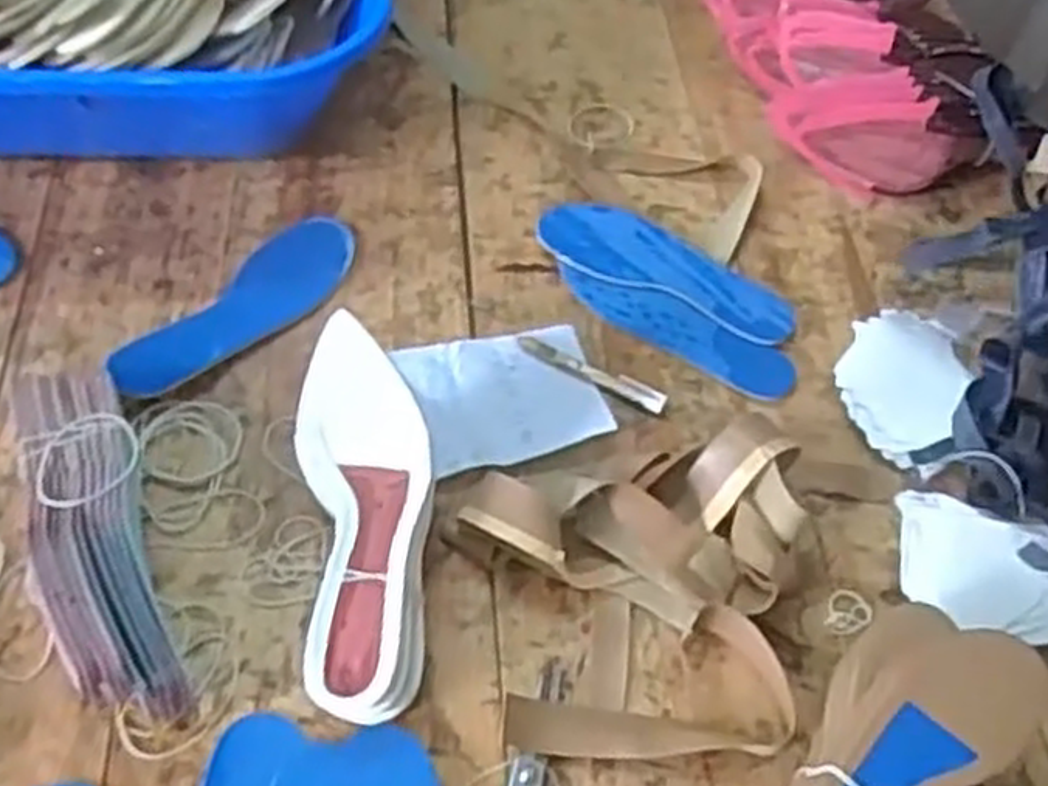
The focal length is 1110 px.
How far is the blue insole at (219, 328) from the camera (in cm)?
90.3
